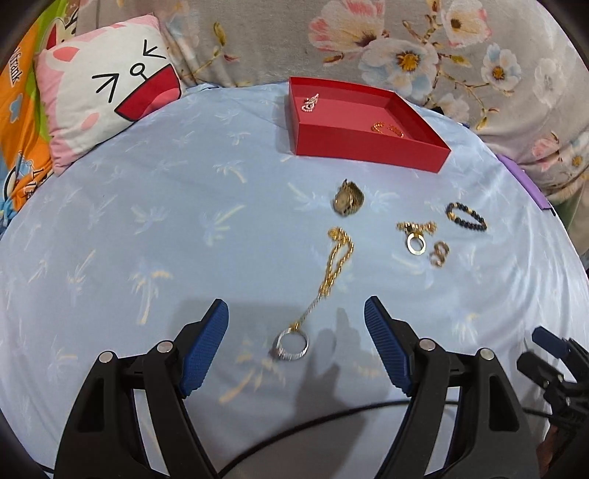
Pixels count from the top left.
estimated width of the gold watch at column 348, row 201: 2.8 centimeters
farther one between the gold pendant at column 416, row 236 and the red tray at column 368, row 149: the red tray
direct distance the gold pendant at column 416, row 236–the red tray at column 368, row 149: 13.8 centimeters
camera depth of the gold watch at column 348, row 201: 20.3 centimeters
